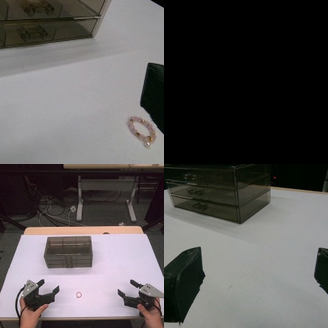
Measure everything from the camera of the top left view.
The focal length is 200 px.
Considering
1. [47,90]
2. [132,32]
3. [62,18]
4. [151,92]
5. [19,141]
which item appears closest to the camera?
[151,92]

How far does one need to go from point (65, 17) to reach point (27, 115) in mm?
143

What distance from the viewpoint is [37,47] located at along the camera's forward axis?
0.251m

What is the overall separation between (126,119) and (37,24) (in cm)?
14.7

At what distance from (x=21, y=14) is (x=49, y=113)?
0.373 ft

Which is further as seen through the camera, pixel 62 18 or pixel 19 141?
pixel 62 18

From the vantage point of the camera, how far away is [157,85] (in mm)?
92

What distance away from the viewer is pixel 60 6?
0.777ft

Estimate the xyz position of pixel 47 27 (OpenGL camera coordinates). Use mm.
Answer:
(-44, 69, -247)

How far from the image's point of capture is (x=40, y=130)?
0.166m

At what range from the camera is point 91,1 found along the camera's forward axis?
0.264 meters

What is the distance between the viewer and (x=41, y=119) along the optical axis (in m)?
0.174

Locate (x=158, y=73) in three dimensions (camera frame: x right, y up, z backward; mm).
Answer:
(32, 4, -92)

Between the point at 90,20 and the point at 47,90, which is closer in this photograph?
the point at 47,90

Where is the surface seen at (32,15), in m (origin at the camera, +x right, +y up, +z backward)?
(-0.057, 0.076, -0.219)

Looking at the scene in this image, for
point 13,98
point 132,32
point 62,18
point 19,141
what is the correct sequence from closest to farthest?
point 19,141 → point 13,98 → point 62,18 → point 132,32

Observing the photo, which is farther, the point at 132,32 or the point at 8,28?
the point at 132,32

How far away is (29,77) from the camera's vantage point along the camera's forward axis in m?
0.205

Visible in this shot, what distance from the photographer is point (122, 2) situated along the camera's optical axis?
1.715 feet

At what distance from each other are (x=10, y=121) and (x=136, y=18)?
389 mm

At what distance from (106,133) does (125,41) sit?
0.204 metres

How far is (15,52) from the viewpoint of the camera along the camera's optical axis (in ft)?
0.745

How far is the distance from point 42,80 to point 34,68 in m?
0.020
